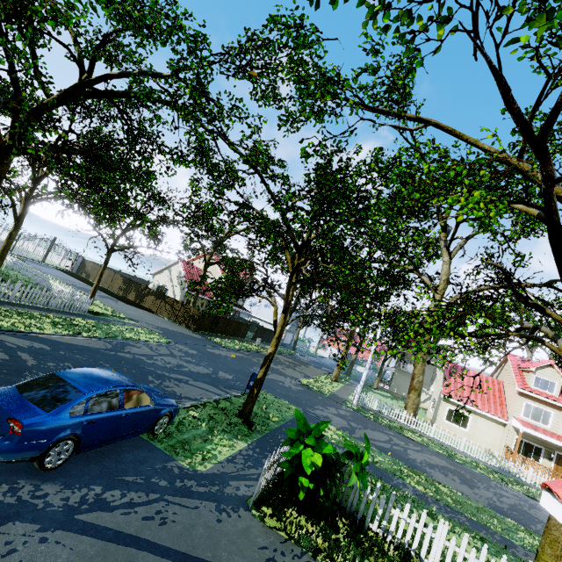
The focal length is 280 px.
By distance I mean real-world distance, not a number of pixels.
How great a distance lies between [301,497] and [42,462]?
5.19 meters

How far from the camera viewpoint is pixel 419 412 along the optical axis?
3469 cm

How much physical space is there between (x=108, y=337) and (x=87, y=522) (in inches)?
485

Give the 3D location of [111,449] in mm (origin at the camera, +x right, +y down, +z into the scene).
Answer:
(-3959, 3918, 6547)

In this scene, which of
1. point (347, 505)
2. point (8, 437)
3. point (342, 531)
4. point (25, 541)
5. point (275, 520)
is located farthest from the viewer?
point (347, 505)

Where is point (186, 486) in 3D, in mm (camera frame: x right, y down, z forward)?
(-2092, 4543, 6227)

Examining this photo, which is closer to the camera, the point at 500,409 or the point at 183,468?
the point at 183,468

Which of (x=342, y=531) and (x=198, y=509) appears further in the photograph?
(x=342, y=531)

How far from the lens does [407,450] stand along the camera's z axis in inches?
650

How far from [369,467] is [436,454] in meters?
10.5

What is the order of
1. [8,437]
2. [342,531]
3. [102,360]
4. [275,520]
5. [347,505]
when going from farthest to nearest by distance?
[102,360], [347,505], [342,531], [275,520], [8,437]

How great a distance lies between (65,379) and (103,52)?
14.8m

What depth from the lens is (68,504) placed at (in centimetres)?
473

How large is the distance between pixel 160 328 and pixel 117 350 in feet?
31.8

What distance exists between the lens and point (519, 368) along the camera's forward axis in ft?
86.6

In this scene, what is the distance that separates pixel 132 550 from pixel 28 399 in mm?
3325

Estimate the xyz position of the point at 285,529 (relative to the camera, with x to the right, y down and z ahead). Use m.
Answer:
(0.10, 5.26, 5.96)

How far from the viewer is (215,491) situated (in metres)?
6.43

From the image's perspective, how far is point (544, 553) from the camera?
503cm

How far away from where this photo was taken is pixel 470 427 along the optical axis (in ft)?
83.9

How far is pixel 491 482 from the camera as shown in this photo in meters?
17.0

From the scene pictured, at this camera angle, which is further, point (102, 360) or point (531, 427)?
point (531, 427)

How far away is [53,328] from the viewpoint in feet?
42.1
